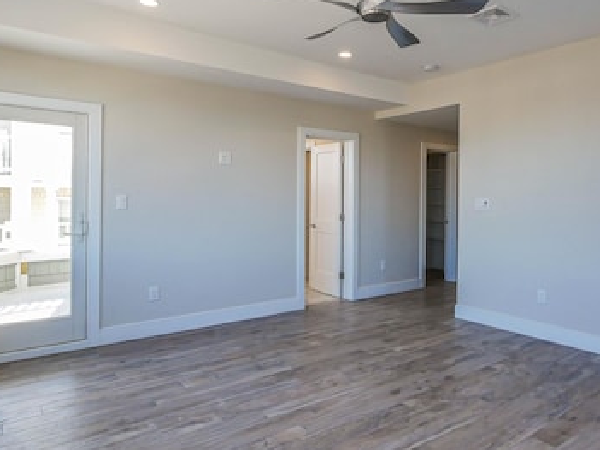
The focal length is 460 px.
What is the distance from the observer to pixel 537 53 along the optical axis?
4017mm

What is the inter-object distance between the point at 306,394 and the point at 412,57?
3200 millimetres

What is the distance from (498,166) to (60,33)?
13.0 ft

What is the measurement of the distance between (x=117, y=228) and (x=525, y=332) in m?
3.98

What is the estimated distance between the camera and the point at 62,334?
4.24 metres

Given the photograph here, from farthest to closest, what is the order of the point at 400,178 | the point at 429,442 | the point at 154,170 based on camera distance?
the point at 400,178 → the point at 154,170 → the point at 429,442

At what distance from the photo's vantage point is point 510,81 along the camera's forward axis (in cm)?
429

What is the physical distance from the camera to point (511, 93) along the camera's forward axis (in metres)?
4.28

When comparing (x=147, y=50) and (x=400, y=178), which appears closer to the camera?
(x=147, y=50)

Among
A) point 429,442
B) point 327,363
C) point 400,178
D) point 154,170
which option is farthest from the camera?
point 400,178

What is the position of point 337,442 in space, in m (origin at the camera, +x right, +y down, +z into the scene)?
(0.23, 1.18, 2.55)

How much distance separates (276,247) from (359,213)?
128cm

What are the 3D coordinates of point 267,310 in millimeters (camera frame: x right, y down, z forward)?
(-322, 946, 5257)

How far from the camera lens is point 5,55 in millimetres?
3860

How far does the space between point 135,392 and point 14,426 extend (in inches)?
26.2

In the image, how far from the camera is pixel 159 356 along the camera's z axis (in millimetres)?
4032

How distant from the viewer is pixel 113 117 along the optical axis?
14.1 feet

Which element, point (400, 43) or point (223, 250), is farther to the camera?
point (223, 250)

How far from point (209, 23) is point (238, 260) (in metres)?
2.41

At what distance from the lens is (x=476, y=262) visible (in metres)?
4.74

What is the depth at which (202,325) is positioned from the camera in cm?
485

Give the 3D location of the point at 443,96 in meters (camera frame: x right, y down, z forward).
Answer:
(1.68, -1.49, 5.01)
